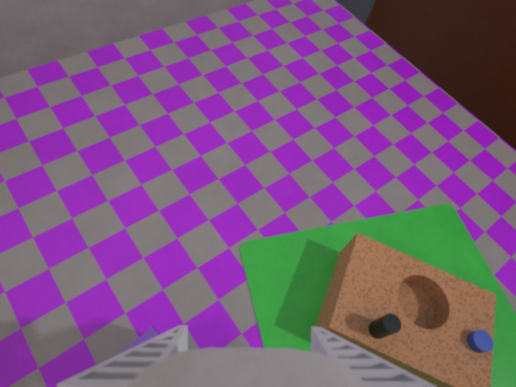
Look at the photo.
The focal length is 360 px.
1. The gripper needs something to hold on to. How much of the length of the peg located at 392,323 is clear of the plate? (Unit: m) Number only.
0.024
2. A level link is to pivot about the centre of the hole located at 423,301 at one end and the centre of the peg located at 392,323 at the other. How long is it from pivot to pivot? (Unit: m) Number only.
0.047
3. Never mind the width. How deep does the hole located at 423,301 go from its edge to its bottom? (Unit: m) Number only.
0.021
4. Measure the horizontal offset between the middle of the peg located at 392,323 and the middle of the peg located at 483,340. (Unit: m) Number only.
0.077
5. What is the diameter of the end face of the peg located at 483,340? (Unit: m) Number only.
0.015
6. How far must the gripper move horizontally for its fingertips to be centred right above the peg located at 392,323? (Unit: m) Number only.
0.108
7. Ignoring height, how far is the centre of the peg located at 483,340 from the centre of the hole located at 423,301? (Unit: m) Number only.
0.045
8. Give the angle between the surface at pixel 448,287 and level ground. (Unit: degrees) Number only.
0
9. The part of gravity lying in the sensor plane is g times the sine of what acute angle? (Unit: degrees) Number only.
32
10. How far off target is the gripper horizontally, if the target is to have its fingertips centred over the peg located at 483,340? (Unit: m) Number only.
0.183
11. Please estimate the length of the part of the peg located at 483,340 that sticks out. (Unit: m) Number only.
0.008
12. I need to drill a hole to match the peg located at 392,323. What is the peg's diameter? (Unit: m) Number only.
0.013
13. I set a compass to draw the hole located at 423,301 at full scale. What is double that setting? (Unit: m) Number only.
0.041
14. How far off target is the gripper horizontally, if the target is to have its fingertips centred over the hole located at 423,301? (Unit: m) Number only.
0.154
